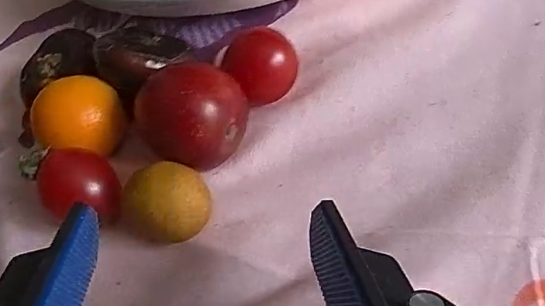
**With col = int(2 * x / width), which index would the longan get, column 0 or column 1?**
column 0

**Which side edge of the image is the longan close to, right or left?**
left

